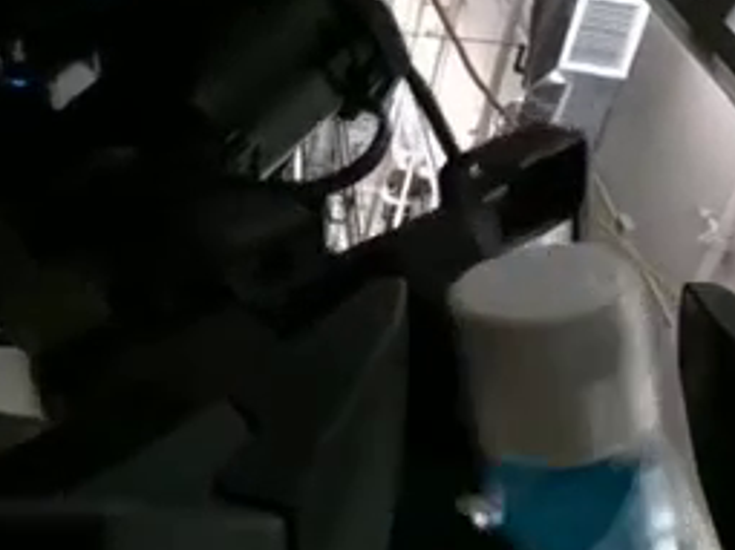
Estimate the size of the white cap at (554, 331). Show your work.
True size ≈ 2.8 cm
Opposite edges: (537, 248), (583, 462)
Apparent size = √((583 − 537)² + (462 − 248)²) = 219 px
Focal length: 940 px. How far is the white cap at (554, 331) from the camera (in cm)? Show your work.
Depth = focal length × true size ÷ apparent size = 940 × 2.8 ÷ 219 = 12.0 cm
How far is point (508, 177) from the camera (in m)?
0.21
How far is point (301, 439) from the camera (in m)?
0.07
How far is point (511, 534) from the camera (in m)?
0.12
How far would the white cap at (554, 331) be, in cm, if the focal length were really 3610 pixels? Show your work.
Depth = focal length × true size ÷ apparent size = 3610 × 2.8 ÷ 219 = 46.2 cm
